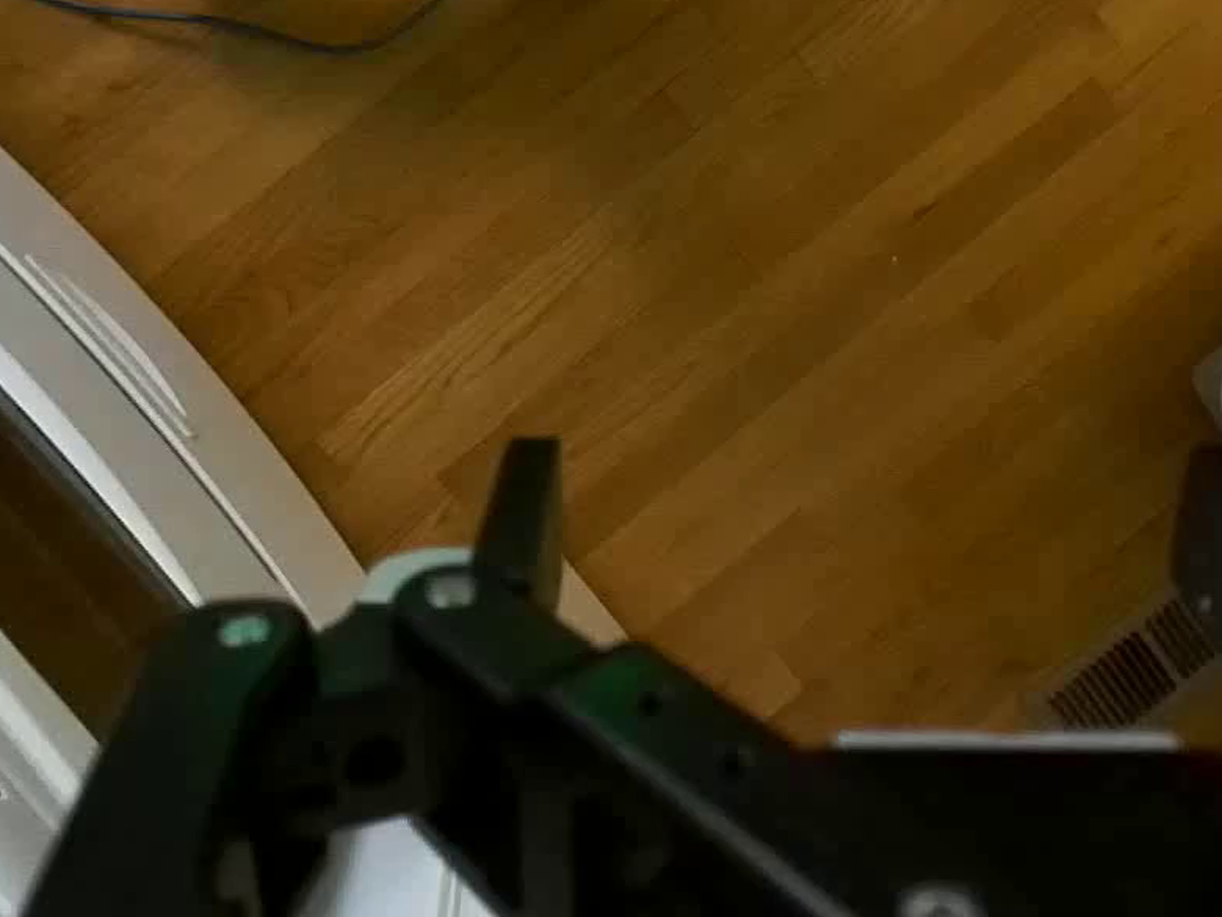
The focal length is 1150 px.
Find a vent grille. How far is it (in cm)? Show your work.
Position in the image: (1128, 679)
Opposite edges: (1107, 646), (1157, 711)
Span in pixels = sqrt((1157 - 1107)**2 + (711 - 646)**2) = 82 px
Actual span ~ 9.6 cm
Depth = focal length * actual span / span in pixels = 1150 * 9.6 / 82 = 134.6 cm
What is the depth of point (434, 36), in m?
1.128
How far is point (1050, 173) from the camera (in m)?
1.207
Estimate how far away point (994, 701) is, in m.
1.266
